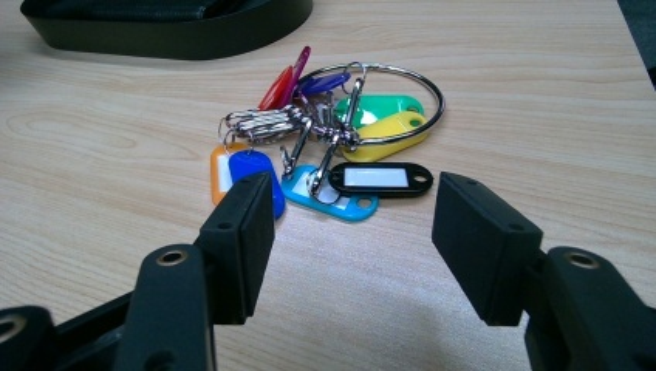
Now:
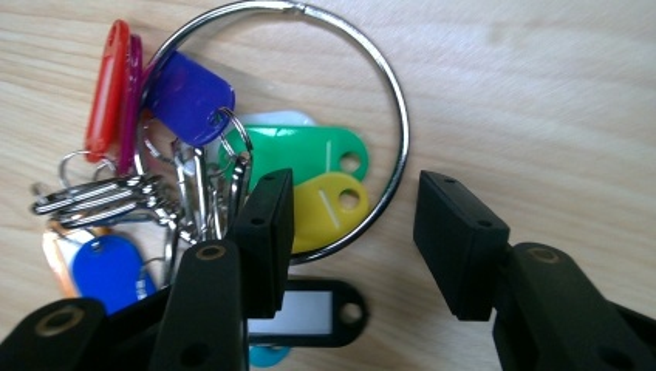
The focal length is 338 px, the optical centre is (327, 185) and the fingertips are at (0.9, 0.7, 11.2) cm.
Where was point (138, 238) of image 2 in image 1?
[271, 158]
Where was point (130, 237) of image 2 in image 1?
[267, 156]
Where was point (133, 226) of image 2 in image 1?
[270, 151]
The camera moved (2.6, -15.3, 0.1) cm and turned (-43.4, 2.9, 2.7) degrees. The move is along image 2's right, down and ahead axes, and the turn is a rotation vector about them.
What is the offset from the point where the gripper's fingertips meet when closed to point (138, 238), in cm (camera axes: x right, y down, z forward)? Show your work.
Match in image 1: (271, 158)
Lens distortion: small
Corrected for the turn = (271, 158) rotated by (43.4, -2.9, -2.7) degrees = (210, -187)
Parallax in y = -187 - 238 = -425 px
Pixels from centre = -187 - 185 = -372 px
Depth = (focal length * move down - pixels from centre * move ahead) / parallax = (338 * (-15.3) - (-372) * 0.1) / (-425) = (-5171.4 - (-37.2)) / (-425) = -5134.2 / (-425) = 12.1 cm
Right of the camera = (x - centre x) * depth / focal length = (138 - 327) * 12.1 / 338 = -6.8 cm
Down from the camera = (y - centre y) * depth / focal length = (238 - 185) * 12.1 / 338 = 1.9 cm
From the fingertips = (right, down, depth) - fingertips = (-6.8, 1.9, 12.1) - (0.9, 0.7, 11.2) = (-7.7, 1.2, 0.9) cm
If I closed now, would that point be between the fingertips? no
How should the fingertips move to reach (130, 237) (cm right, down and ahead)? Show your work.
Match in image 1: (267, 156)
Lens distortion: small
Corrected for the turn = (267, 156) rotated by (43.4, -2.9, -2.7) degrees = (203, -192)
Parallax in y = -192 - 237 = -429 px
Pixels from centre = -192 - 185 = -377 px
Depth = (focal length * move down - pixels from centre * move ahead) / parallax = (338 * (-15.3) - (-377) * 0.1) / (-429) = (-5171.4 - (-37.7)) / (-429) = -5133.7 / (-429) = 12.0 cm
Right of the camera = (x - centre x) * depth / focal length = (130 - 327) * 12.0 / 338 = -7.0 cm
Down from the camera = (y - centre y) * depth / focal length = (237 - 185) * 12.0 / 338 = 1.8 cm
From the fingertips = (right, down, depth) - fingertips = (-7.0, 1.8, 12.0) - (0.9, 0.7, 11.2) = (-7.9, 1.1, 0.8) cm
If I closed now, would that point be between the fingertips? no
